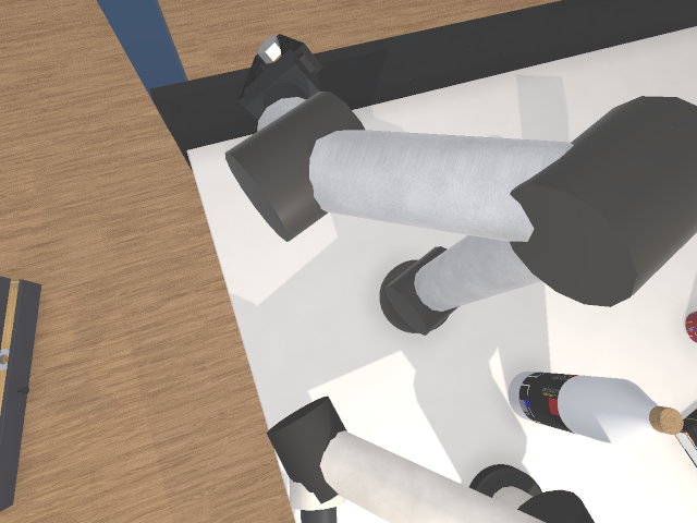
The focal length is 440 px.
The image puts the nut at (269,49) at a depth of 617 millimetres.
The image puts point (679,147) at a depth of 265 millimetres.
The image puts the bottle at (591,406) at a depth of 582 millimetres.
